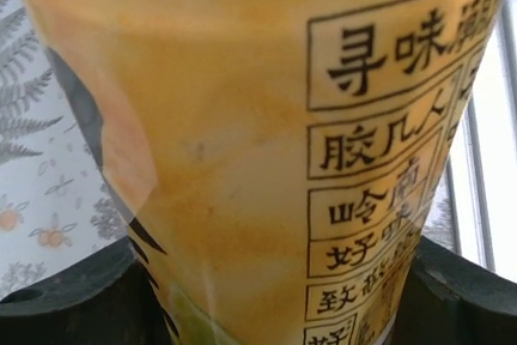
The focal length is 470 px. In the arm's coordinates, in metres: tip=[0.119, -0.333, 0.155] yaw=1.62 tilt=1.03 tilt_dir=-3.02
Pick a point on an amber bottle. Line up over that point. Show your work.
Amber bottle: at (257, 101)
Spot straight below the gripper: (280, 208)
Gap right in the picture ≈ 0.011 m, ignoring height (the point only appears left of the landing spot because of the viewpoint)
Gap up in the picture ≈ 0.006 m
Picture right, in the arm's axes = (cos(yaw), sin(yaw)) = (cos(1.62), sin(1.62)) = (-0.049, 0.999)
Picture up, in the arm's axes = (-sin(yaw), cos(yaw)) = (-0.999, -0.049)
Move = gap right × picture right + gap up × picture up = 0.011 × (-0.049, 0.999) + 0.006 × (-0.999, -0.049) = (-0.007, 0.011) m
Target = tip + move = (0.119, -0.333) + (-0.007, 0.011) = (0.112, -0.322) m
Distance to move = √((-0.007)² + 0.011²) = 0.013 m
Lined up before moving (within 0.02 m)? 0.013 < 0.02, so yes
